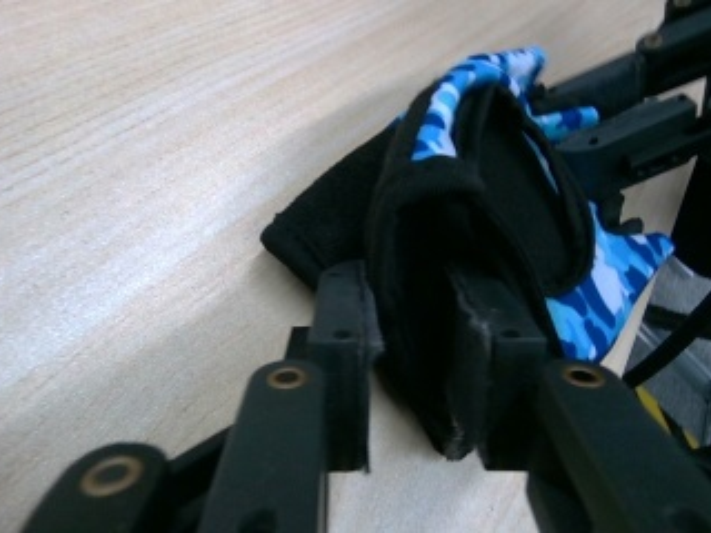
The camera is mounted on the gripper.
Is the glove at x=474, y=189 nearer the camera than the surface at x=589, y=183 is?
yes
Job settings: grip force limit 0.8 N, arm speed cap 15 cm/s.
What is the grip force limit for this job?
0.8 N
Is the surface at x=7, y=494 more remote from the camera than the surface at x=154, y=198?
no
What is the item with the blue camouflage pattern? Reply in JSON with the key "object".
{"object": "glove"}
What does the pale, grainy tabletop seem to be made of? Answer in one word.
Wood
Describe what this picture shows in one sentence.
Black robot gripper jaws are at a black and blue camouflage glove on a pale wood-look table, with another black gripper or arm on the far side of it.
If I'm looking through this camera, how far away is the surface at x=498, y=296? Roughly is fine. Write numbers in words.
three inches
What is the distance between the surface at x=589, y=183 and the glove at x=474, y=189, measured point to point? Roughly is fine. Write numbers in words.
three inches
